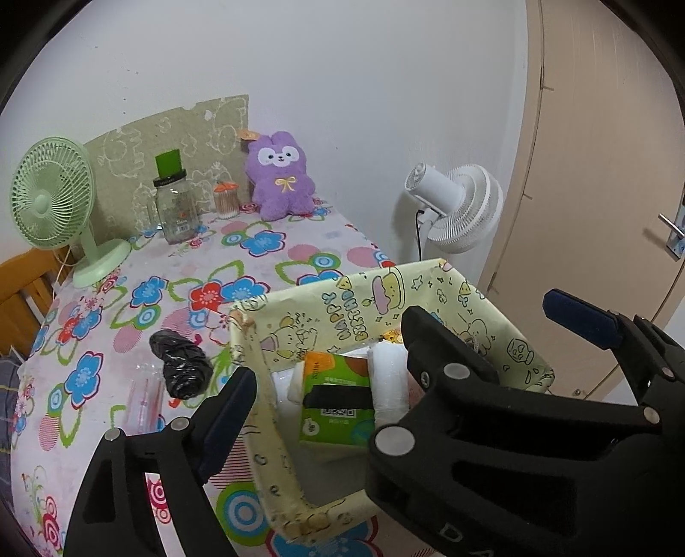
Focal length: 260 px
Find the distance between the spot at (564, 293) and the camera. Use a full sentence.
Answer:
The estimated depth of the spot at (564, 293) from the camera is 11.5 centimetres.
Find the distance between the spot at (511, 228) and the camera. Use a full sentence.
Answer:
The estimated depth of the spot at (511, 228) from the camera is 100.3 centimetres.
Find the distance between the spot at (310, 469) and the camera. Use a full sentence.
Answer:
The estimated depth of the spot at (310, 469) from the camera is 17.6 centimetres.
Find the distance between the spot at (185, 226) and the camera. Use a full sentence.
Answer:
The estimated depth of the spot at (185, 226) from the camera is 44.1 centimetres.
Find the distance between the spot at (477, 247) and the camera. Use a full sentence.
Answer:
The estimated depth of the spot at (477, 247) from the camera is 114.6 centimetres.
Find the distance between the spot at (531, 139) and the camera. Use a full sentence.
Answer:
The estimated depth of the spot at (531, 139) from the camera is 72.9 centimetres.
